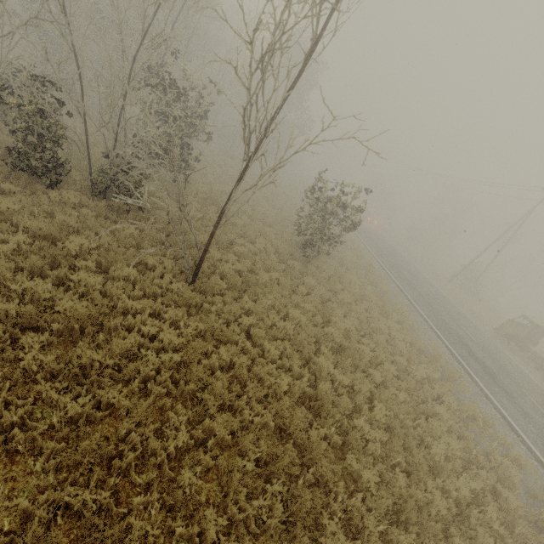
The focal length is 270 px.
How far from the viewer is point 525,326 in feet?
71.9

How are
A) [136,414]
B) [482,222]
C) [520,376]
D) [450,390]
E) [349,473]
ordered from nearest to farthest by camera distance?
1. [136,414]
2. [349,473]
3. [450,390]
4. [520,376]
5. [482,222]

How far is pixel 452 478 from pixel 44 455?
877cm

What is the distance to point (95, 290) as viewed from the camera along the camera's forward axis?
6410 mm

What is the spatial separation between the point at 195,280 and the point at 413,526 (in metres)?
7.92

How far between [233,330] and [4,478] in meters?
5.30

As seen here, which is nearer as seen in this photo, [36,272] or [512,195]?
[36,272]

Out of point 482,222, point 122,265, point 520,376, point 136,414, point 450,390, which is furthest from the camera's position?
point 482,222

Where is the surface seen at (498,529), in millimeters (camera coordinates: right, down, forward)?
(5088, 5775, 6109)

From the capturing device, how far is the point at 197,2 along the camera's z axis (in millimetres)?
11953

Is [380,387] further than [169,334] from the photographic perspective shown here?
Yes

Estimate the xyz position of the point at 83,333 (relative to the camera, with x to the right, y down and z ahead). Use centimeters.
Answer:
(-414, 135, 598)

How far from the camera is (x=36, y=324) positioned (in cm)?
545

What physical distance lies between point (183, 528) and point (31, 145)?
10800 mm

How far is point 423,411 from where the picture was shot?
9.10 meters

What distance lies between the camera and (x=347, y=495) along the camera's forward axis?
519 cm

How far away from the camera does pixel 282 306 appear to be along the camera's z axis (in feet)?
34.3

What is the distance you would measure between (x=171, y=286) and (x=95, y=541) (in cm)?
574

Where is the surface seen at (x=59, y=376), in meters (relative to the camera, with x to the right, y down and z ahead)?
(-3.59, 1.78, 4.61)

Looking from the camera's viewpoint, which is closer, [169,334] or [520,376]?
[169,334]

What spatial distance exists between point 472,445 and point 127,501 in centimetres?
953

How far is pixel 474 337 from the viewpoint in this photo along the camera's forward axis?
17781 mm
